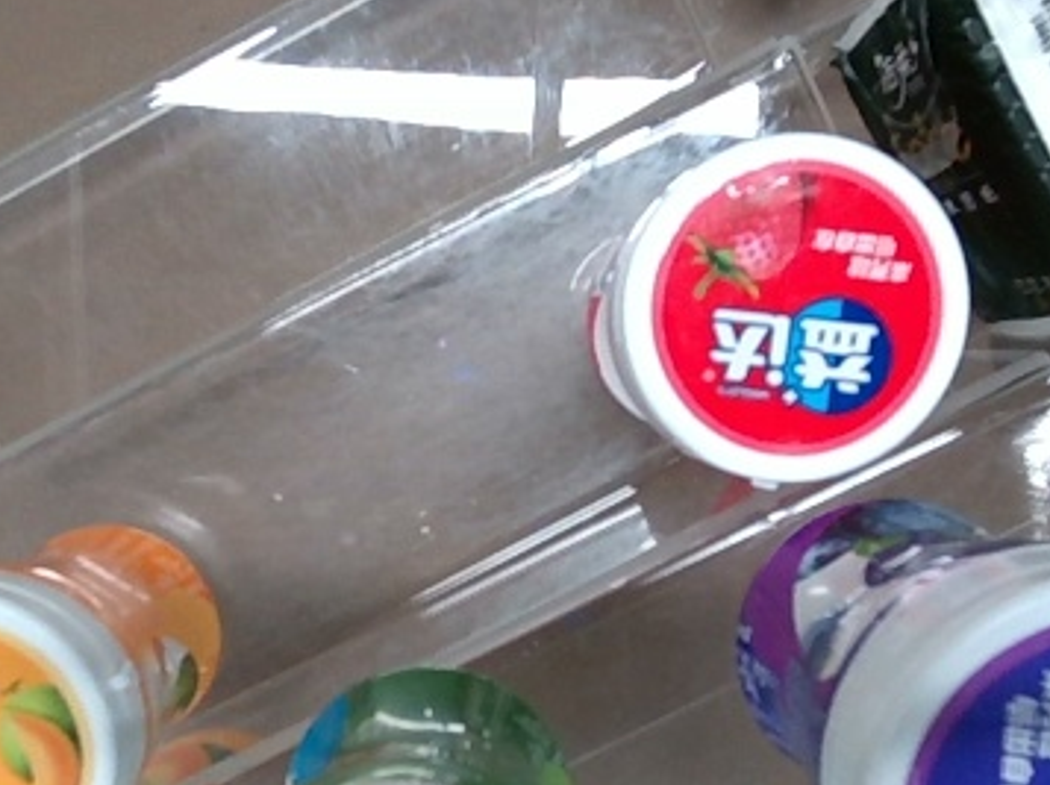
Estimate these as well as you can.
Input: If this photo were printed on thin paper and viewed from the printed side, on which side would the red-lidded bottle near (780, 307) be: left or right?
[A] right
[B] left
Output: [A]
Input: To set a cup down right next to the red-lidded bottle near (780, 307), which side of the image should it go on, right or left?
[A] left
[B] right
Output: [B]
